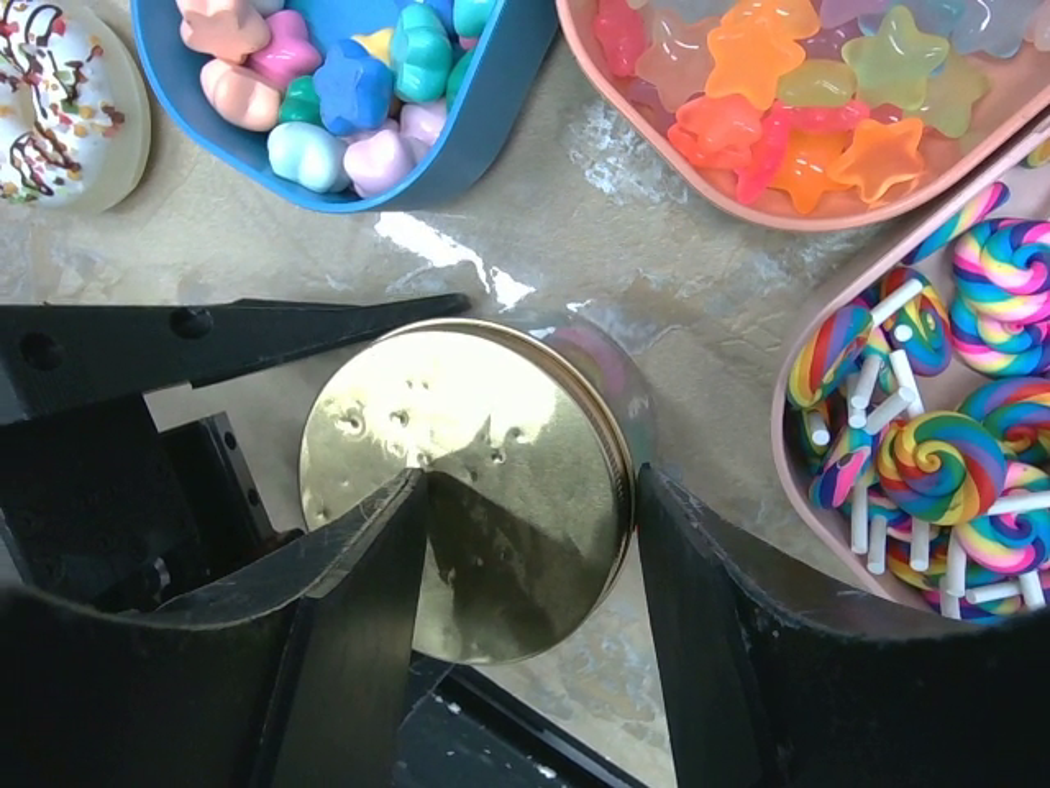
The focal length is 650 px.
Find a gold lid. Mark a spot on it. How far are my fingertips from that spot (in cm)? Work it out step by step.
Where the fingertips would meet: pixel (531, 481), depth ≈ 14.9 cm
Gold lid: pixel (530, 529), depth ≈ 14.3 cm
Ahead = object depth - fingertip depth = 14.3 - 14.9 = -0.6 cm
Right of the fingertips ≈ 0.0 cm
Down from the fingertips ≈ 1.0 cm
Distance = sqrt(ahead^2 + right^2 + down^2) = sqrt((-0.6)^2 + 0.0^2 + 1.0^2) = 1.2 cm
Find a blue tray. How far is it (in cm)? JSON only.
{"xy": [512, 48], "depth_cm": 15.3}
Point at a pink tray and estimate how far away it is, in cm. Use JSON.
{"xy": [1022, 86], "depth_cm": 13.8}
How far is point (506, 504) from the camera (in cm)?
14.4
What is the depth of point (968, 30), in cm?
13.5
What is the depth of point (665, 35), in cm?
15.2
